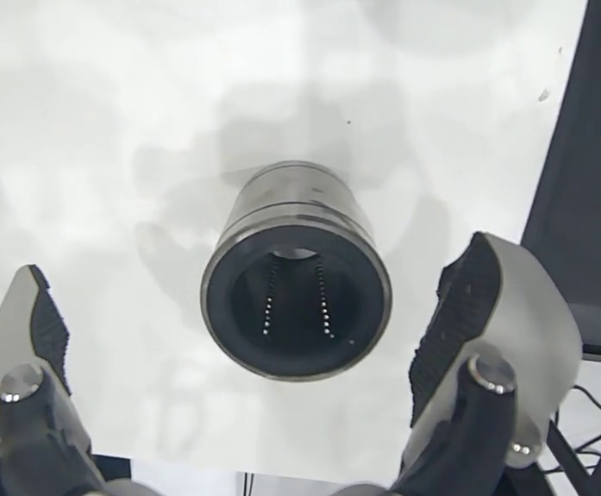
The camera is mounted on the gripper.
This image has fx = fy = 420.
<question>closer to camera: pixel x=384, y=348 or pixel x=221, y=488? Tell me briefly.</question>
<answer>Of pixel x=384, y=348 and pixel x=221, y=488, the camera is closer to pixel x=384, y=348.</answer>
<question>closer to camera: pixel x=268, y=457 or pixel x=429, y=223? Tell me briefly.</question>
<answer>Of pixel x=268, y=457 and pixel x=429, y=223, the camera is closer to pixel x=429, y=223.</answer>
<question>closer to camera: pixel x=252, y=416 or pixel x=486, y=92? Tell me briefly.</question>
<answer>Of pixel x=252, y=416 and pixel x=486, y=92, the camera is closer to pixel x=486, y=92.</answer>
